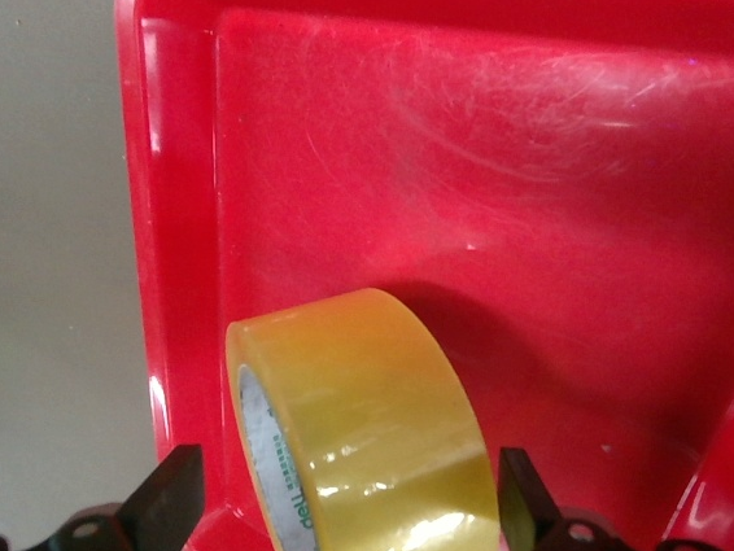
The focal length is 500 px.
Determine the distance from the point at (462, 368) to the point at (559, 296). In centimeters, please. Around 5.0 cm.
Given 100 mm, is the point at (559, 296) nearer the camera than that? No.
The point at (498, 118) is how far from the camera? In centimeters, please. The point at (498, 118) sits about 16.1 cm away.
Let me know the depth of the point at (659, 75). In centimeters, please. Approximately 13.5 cm.
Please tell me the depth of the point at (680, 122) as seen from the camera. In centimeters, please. 13.5 cm.
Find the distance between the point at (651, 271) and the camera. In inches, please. Maybe 6.0 in.
